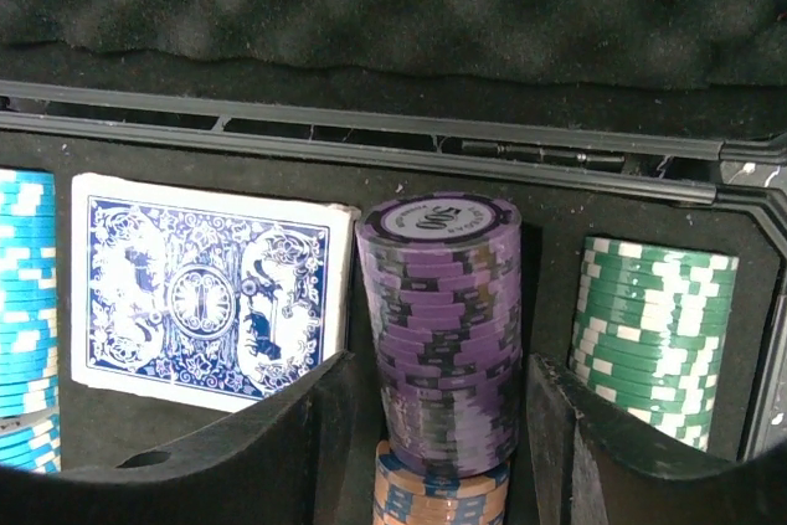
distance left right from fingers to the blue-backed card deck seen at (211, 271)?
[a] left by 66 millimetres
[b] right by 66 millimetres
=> a
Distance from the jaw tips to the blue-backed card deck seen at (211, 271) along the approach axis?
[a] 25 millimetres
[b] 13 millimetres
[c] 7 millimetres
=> a
